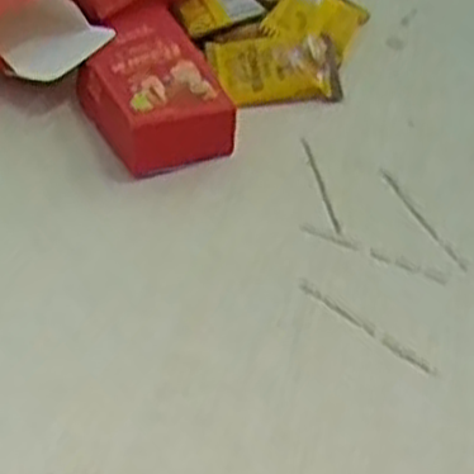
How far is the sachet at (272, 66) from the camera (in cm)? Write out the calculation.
Edge pixels: (214, 70), (338, 62)
Physical size: about 9.0 cm
Size in pixels = sqrt((338 - 214)^2 + (70 - 62)^2) = 124 px
Focal length: about 990 px
Distance = focal length * physical size / size in pixels = 990 * 9.0 / 124 = 71.9 cm
